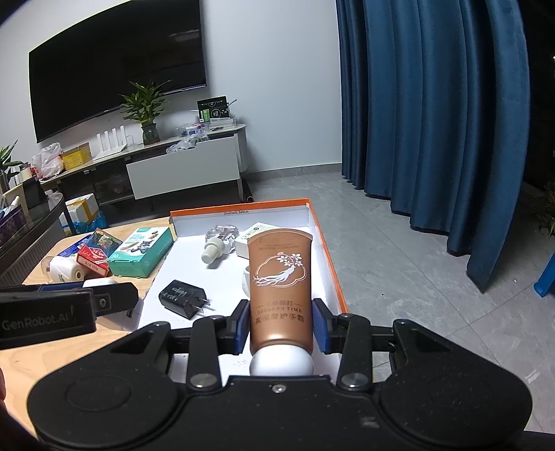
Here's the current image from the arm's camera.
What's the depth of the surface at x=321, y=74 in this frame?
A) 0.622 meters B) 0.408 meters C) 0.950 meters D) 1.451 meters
D) 1.451 meters
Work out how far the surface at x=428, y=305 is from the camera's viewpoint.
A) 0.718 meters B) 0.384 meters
A) 0.718 meters
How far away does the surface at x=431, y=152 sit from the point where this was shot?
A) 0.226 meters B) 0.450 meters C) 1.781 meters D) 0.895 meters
D) 0.895 meters
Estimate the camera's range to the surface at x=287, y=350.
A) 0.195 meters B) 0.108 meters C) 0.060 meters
B) 0.108 meters
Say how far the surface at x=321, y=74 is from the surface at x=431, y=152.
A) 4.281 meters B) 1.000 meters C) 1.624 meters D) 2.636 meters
B) 1.000 meters
